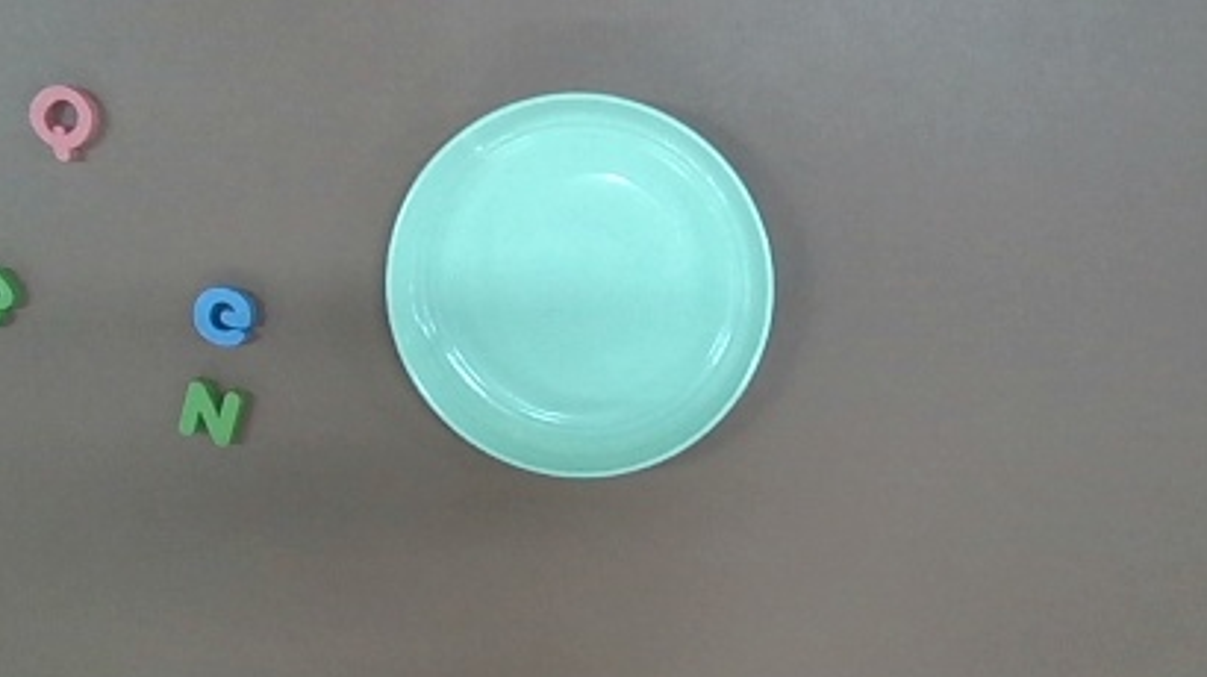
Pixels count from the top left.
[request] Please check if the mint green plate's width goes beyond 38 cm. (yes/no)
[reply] no
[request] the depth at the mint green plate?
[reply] 60.4 cm
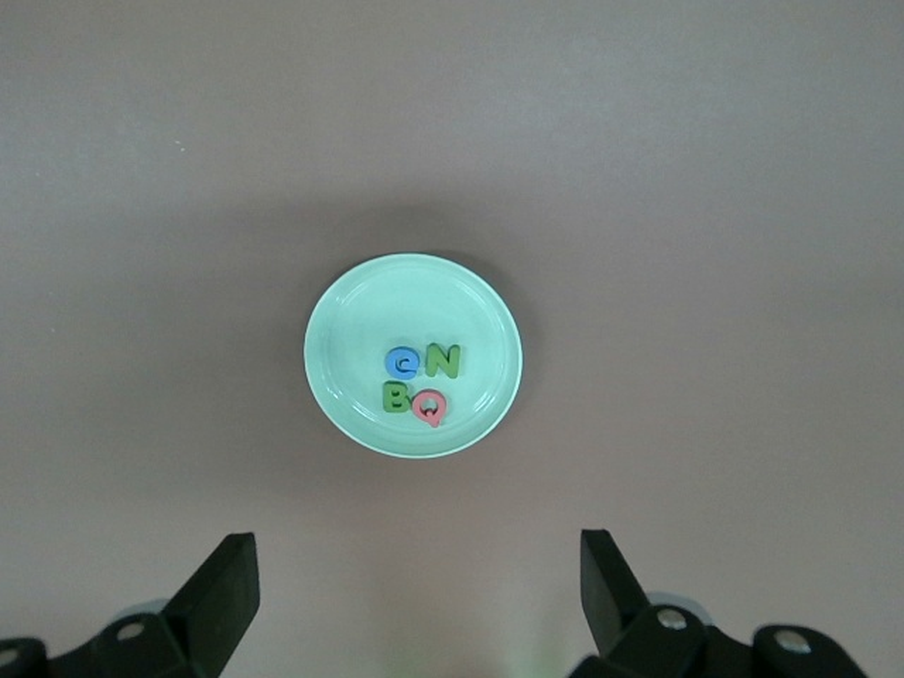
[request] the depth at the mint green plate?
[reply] 50.2 cm
